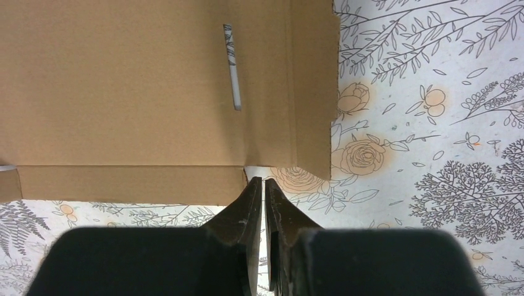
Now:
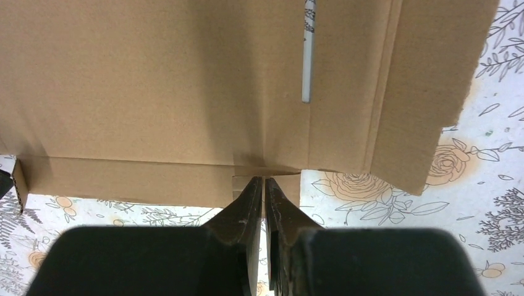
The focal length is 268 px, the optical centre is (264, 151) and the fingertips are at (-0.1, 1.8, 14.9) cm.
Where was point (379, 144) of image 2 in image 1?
[298, 141]
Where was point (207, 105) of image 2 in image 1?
[163, 115]
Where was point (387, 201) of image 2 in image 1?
[327, 192]
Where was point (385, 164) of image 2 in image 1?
[304, 157]
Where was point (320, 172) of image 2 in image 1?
[265, 169]
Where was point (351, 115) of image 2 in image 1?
[274, 118]
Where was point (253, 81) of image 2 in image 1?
[195, 94]
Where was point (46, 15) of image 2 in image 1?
[36, 52]
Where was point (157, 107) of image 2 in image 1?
[124, 120]
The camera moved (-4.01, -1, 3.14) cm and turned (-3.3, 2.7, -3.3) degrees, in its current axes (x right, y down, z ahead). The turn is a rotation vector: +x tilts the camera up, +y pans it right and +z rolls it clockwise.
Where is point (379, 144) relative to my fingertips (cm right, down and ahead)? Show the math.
In image 1: (298, 141)
Lens distortion: small
Corrected for the turn = (298, 141) rotated by (3.3, -2.7, 3.3) degrees = (286, 127)
Shift in x = 286 − 379 = -93 px
Pixels from centre = 286 − 264 = 22 px
Depth = (focal length × move right − pixels from centre × move ahead) ÷ shift = (268 × (-4.01) − 22 × 3.14) ÷ (-93) = (-1074.68 − 69.08) ÷ (-93) = -1143.76 ÷ (-93) = 12.3 cm
Right of the camera = (x − centre x) × depth ÷ focal length = (379 − 264) × 12.3 ÷ 268 = 5.3 cm
Down from the camera = (y − centre y) × depth ÷ focal length = (144 − 151) × 12.3 ÷ 268 = -0.3 cm
From the fingertips = (right, down, depth) − fingertips = (5.3, -0.3, 12.3) − (-0.1, 1.8, 14.9) = (5.4, -2.1, -2.6) cm
Between the fingers? no
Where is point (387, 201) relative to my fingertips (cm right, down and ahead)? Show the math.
In image 1: (327, 192)
Lens distortion: small
Corrected for the turn = (327, 192) rotated by (3.3, -2.7, 3.3) degrees = (311, 179)
Shift in x = 311 − 387 = -76 px
Pixels from centre = 311 − 264 = 47 px
Depth = (focal length × move right − pixels from centre × move ahead) ÷ shift = (268 × (-4.01) − 47 × 3.14) ÷ (-76) = (-1074.68 − 147.58) ÷ (-76) = -1222.26 ÷ (-76) = 16.1 cm
Right of the camera = (x − centre x) × depth ÷ focal length = (387 − 264) × 16.1 ÷ 268 = 7.4 cm
Down from the camera = (y − centre y) × depth ÷ focal length = (201 − 151) × 16.1 ÷ 268 = 3.0 cm
From the fingertips = (right, down, depth) − fingertips = (7.4, 3.0, 16.1) − (-0.1, 1.8, 14.9) = (7.5, 1.2, 1.2) cm
Between the fingers? no
